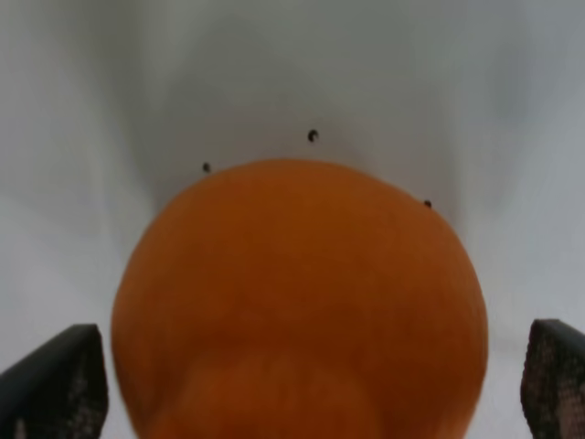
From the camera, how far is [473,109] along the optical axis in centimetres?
13.8

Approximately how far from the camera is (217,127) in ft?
0.47

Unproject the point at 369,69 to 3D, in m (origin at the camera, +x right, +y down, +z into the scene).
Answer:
(0.018, -0.037, 0.137)

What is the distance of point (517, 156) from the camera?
14.0 centimetres

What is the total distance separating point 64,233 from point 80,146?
0.03 m

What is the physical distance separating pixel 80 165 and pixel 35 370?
72 millimetres

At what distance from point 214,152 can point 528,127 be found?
7.9 centimetres

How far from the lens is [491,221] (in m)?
0.14

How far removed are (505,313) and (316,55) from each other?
8.3 centimetres

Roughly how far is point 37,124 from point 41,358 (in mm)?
76

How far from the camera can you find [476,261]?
14.6 centimetres

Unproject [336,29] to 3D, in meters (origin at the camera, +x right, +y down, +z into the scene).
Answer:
(0.010, -0.046, 0.135)

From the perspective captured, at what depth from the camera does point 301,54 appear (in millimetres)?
137

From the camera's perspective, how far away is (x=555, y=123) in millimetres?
137

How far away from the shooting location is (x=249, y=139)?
5.64 inches

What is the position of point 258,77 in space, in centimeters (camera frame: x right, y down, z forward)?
(-0.9, -3.6, 13.9)

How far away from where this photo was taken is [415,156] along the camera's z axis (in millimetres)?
141
